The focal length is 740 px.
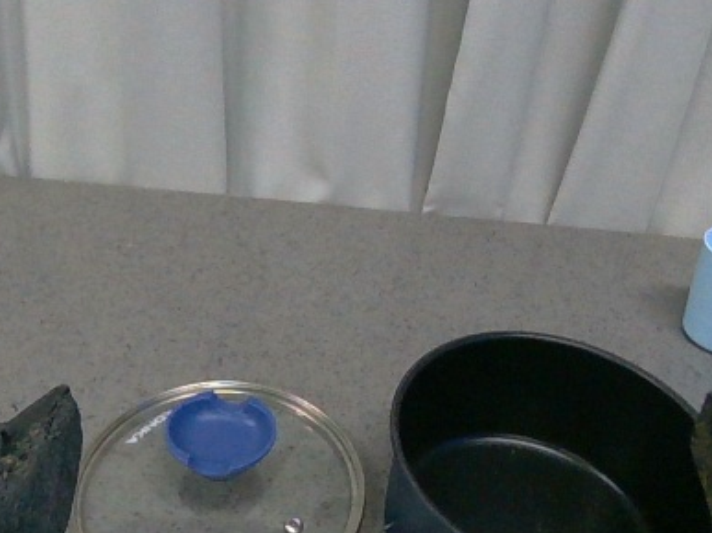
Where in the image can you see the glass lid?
(225, 508)

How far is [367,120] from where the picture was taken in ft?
2.264

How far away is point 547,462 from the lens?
456 millimetres

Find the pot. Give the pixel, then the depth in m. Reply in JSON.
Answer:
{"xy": [543, 489], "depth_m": 0.438}

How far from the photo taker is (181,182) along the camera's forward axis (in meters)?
0.734

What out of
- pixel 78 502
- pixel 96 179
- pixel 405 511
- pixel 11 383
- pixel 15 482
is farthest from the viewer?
pixel 96 179

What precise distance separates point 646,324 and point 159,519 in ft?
1.388

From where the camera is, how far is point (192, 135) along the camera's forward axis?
0.704 meters

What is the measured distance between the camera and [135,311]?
0.566 m

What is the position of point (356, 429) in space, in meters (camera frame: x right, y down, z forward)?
(0.000, 0.107, 0.481)

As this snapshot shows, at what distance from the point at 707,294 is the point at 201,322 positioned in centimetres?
38.9

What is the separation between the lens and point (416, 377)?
1.334ft

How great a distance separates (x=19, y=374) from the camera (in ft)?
1.623

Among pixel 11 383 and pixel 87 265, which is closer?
pixel 11 383

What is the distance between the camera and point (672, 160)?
2.350 ft

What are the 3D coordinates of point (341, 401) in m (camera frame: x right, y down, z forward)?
(-0.010, 0.093, 0.502)

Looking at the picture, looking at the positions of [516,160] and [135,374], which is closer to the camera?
[135,374]

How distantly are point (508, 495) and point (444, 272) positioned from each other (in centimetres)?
25.7

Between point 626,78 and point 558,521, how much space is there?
0.407 meters
